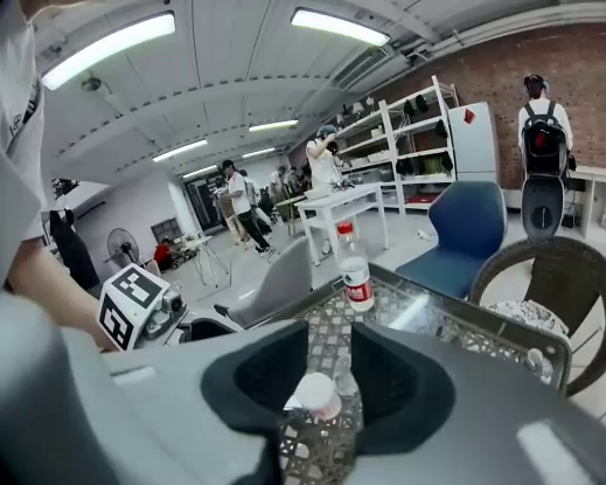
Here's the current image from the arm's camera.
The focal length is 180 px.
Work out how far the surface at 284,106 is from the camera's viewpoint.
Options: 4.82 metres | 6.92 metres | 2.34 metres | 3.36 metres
3.36 metres
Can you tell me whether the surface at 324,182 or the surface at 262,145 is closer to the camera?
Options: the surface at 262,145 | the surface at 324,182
the surface at 324,182
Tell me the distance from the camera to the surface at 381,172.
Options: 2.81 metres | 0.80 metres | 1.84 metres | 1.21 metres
2.81 metres
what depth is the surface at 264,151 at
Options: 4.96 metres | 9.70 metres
4.96 metres
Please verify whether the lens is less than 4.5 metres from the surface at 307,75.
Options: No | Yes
Yes
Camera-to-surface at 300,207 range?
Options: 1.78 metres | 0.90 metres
1.78 metres
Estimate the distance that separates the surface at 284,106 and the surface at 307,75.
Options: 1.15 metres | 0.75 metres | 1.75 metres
1.15 metres
